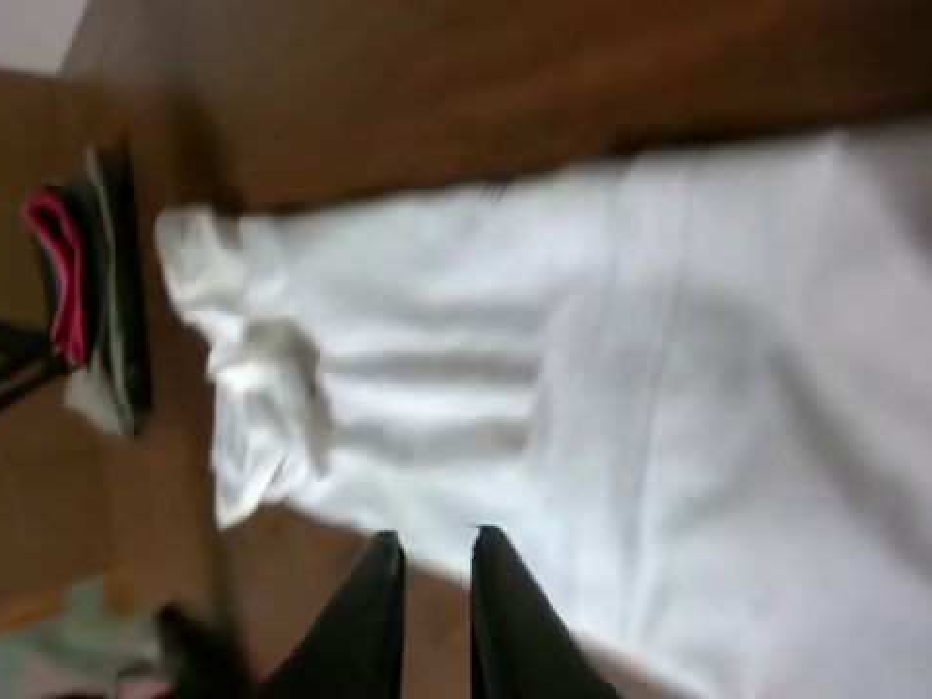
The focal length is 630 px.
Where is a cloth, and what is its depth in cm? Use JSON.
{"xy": [698, 391], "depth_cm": 18.6}
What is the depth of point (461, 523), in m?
0.28
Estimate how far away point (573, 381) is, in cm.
22.1
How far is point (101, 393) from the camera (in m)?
0.71
